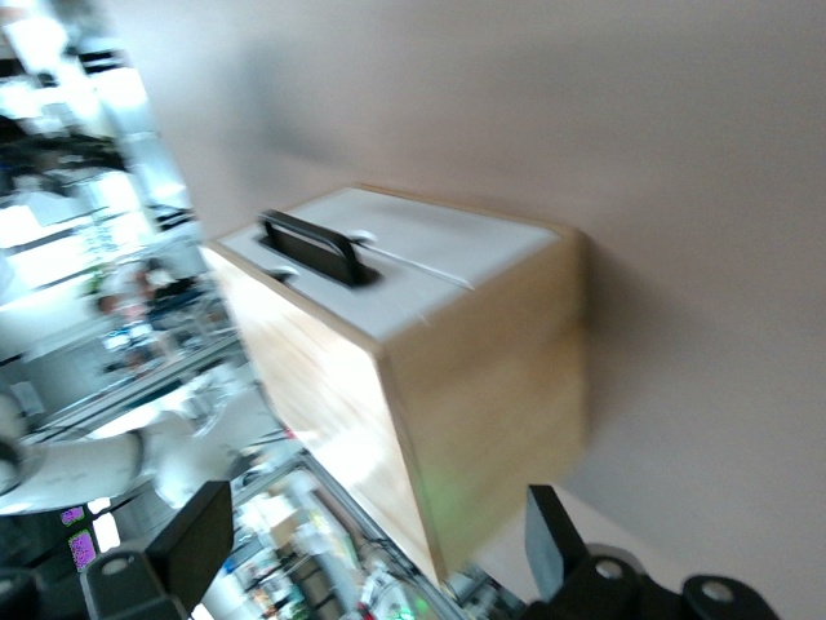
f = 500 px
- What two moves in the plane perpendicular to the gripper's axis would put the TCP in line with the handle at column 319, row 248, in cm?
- left 6.7 cm and up 8.3 cm
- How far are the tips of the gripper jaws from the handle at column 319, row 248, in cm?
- 28.1 cm
